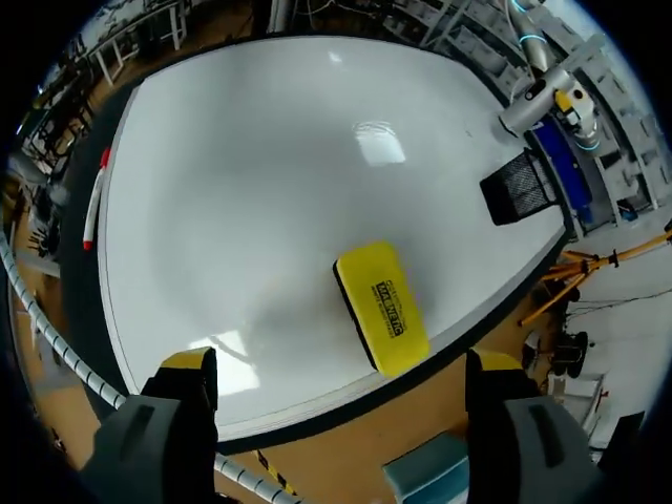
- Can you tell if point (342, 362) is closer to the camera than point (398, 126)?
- yes
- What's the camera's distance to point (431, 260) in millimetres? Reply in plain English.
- That's 219 mm.
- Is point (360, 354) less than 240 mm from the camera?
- yes
